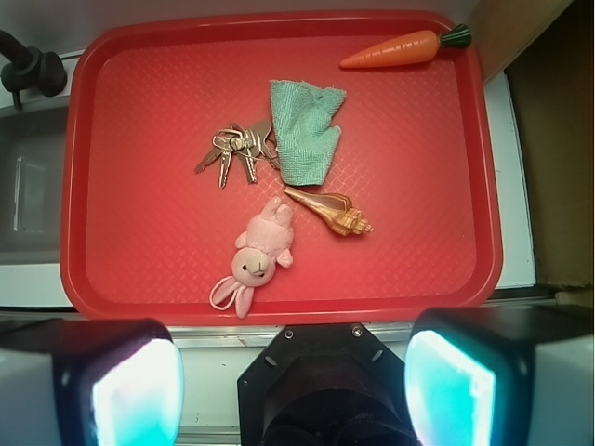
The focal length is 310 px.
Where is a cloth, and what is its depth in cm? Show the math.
Position in the image: (304, 107)
Edges: (308, 84), (308, 184)
Apparent size = 184 - 84 = 100 px
Physical size ≈ 9.2 cm
Depth = focal length · physical size / apparent size = 310 · 9.2 / 100 = 28.5 cm
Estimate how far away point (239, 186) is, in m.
0.297
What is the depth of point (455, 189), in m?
0.290
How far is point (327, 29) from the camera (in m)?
0.302
